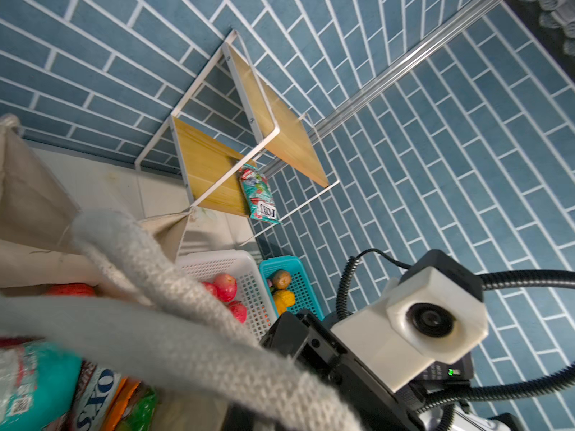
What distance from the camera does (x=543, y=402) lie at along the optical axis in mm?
596

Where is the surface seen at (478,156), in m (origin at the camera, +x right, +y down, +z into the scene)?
(0.468, -0.133, 0.672)

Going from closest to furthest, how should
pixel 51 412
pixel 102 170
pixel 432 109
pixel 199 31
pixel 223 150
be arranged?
pixel 51 412
pixel 199 31
pixel 102 170
pixel 223 150
pixel 432 109

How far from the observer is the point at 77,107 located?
0.406 metres

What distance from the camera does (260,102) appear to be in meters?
0.439

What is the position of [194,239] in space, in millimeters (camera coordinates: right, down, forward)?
(-252, 62, 623)

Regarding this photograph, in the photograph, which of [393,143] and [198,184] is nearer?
[198,184]

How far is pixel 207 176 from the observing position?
51.0 centimetres

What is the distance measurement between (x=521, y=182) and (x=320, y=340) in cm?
71.3

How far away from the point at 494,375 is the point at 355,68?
2.593 feet

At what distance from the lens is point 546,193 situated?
61.0 centimetres

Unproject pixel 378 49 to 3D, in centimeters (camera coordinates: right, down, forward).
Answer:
(22.1, -38.5, 67.1)

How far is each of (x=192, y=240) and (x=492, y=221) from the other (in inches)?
29.47

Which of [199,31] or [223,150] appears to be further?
[223,150]

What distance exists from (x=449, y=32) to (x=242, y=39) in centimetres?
56.2

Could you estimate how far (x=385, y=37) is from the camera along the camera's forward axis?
0.643 m

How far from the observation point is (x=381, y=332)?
5.33 inches

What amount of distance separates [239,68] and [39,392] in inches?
18.83

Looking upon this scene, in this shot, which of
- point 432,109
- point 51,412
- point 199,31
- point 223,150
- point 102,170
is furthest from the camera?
point 432,109

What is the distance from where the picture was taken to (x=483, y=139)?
0.671 metres

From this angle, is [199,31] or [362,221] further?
[362,221]

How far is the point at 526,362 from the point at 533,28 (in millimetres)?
707

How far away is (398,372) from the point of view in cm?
13.3
